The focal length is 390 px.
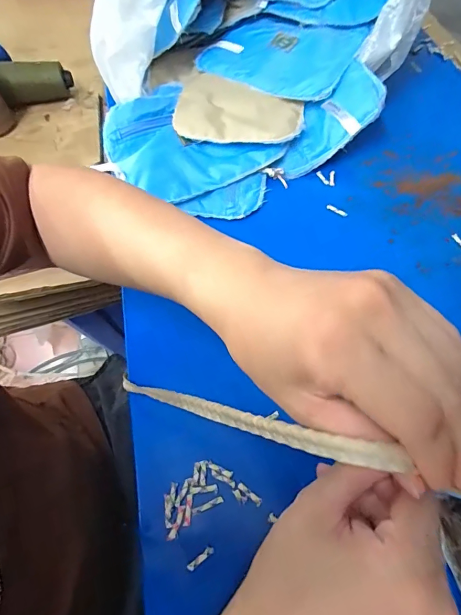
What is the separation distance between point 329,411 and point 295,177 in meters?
0.41

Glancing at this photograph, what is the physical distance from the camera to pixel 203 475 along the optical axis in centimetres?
34.3

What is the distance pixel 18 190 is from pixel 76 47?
593 millimetres

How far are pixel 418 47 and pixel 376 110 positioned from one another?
10.51 inches

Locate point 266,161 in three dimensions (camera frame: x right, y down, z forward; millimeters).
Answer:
(52, -186, 510)

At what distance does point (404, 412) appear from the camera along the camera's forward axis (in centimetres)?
13.5

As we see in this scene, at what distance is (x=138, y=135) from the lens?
526 mm

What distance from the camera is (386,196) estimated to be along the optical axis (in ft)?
1.60

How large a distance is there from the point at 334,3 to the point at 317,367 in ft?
1.99

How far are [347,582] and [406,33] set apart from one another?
23.60 inches

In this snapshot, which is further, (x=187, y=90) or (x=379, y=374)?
(x=187, y=90)

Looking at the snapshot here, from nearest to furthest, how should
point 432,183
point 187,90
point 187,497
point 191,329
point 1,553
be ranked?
point 1,553 < point 187,497 < point 191,329 < point 432,183 < point 187,90

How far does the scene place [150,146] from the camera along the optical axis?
51.8 centimetres

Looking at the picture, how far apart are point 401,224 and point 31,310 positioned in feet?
1.69

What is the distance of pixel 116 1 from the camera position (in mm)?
500

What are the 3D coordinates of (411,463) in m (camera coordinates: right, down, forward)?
(0.074, 0.063, 0.150)

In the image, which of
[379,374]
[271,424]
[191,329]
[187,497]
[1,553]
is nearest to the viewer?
[379,374]

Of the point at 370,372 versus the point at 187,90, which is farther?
the point at 187,90

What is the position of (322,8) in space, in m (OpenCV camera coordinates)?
(0.136, -0.419, 0.553)

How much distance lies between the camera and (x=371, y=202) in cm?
48.8

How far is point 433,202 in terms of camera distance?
471mm

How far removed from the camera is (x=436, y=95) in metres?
0.58

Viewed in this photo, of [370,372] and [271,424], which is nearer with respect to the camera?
[370,372]
